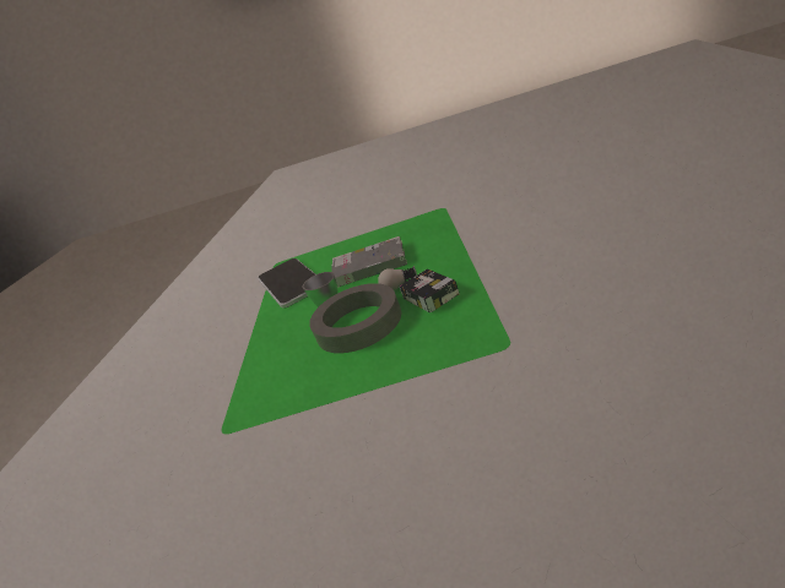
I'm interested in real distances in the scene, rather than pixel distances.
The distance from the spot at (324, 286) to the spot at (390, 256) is 0.112 m.
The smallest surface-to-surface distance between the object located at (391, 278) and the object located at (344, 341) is 0.007 m.
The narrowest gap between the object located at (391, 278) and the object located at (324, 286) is 0.059 m.
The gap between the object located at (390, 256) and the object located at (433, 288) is 0.076 m.
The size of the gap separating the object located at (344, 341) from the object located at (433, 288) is 0.011 m.
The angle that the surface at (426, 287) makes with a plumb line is 90 deg.
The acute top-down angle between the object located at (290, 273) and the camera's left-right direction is 61 deg.
